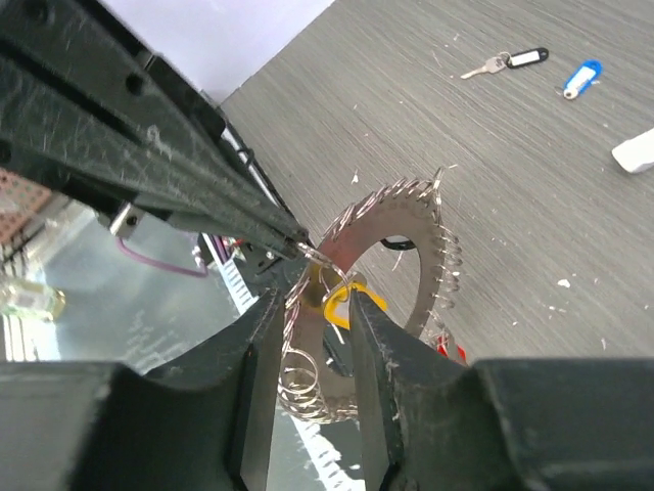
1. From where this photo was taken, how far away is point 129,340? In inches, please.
around 24.6 inches
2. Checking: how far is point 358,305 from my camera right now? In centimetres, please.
around 12.5 centimetres
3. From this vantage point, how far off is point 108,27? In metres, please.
around 0.148 metres
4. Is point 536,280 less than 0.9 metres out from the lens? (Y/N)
Y
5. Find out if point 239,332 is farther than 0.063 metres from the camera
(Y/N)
Y
